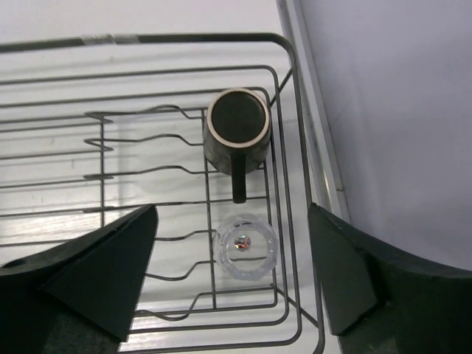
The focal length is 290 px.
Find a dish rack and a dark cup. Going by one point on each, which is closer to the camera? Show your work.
Dish rack: pixel (199, 313), depth ≈ 30.0 cm
Dark cup: pixel (237, 132), depth ≈ 22.8 cm
Compare the depths: 22.8 < 30.0
Closer to the camera: dark cup
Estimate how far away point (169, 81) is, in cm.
34.3
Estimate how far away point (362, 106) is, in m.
0.287
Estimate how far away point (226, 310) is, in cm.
29.9
